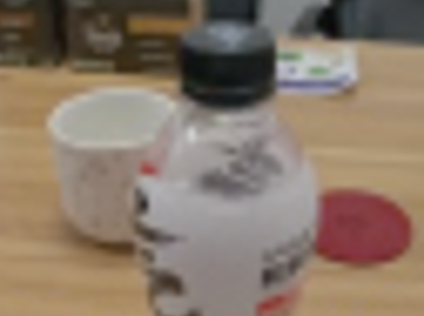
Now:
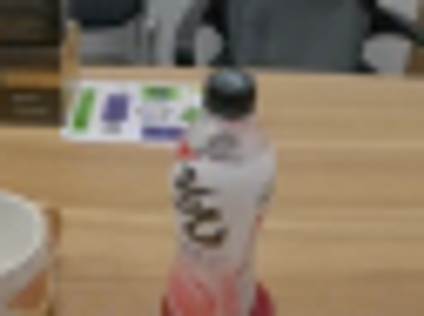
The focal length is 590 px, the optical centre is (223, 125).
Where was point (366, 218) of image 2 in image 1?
out of view
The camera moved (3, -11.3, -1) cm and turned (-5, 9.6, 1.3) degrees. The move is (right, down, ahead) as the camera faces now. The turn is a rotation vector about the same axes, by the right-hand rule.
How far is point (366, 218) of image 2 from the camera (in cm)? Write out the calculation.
In image 1: out of view, so can't triangulate
Depth ~ 57.4 cm
